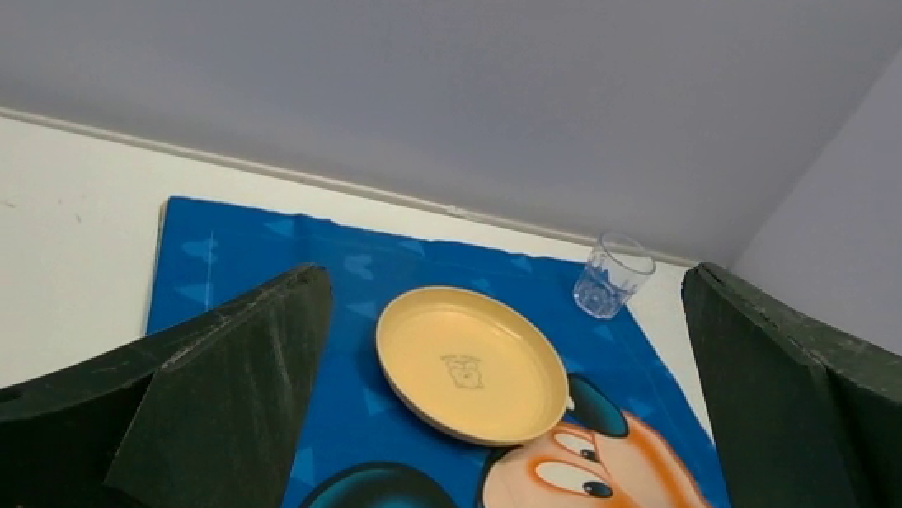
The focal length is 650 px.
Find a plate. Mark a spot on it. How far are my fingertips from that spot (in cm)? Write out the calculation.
Where the fingertips would meet: at (506, 272), depth: about 14.9 cm
Plate: at (464, 358), depth: about 64.5 cm
Ahead = object depth - fingertip depth = 64.5 - 14.9 = 49.6 cm
Right of the fingertips: about -6.2 cm
Down from the fingertips: about 14.0 cm
Distance = sqrt(ahead^2 + right^2 + down^2) = sqrt(49.6^2 + (-6.2)^2 + 14.0^2) = 51.9 cm
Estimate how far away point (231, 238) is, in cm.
63.4
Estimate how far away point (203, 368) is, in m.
0.093
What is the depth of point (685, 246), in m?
1.113
